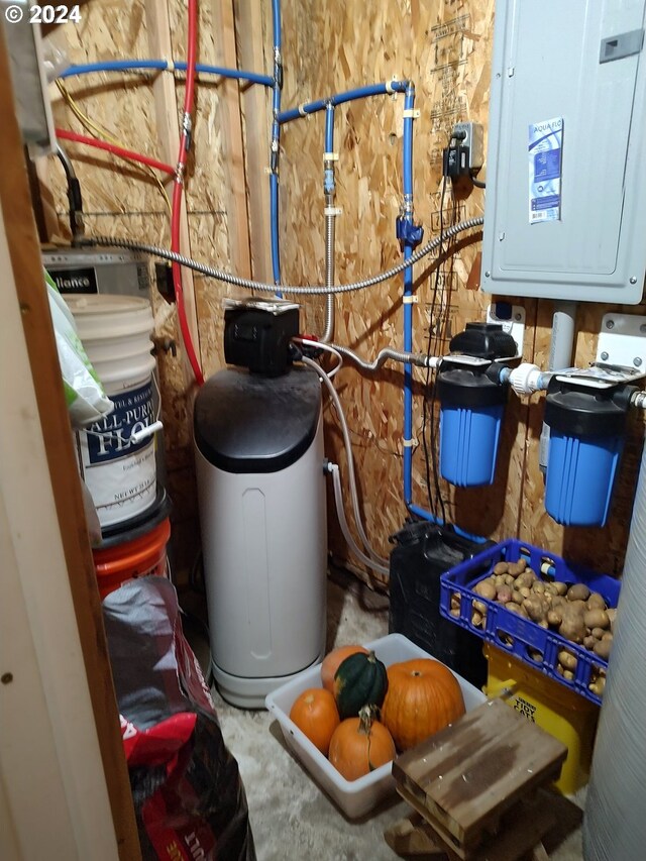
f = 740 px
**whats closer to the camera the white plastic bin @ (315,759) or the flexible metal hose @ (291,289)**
The white plastic bin.

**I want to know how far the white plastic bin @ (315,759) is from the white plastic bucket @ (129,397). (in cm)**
83.3 centimetres.

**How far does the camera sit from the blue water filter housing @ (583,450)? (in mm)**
1380 millimetres.

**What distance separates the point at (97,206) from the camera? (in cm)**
195.2 centimetres.

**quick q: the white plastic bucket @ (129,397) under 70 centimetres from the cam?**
No.

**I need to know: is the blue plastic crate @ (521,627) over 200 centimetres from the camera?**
No.

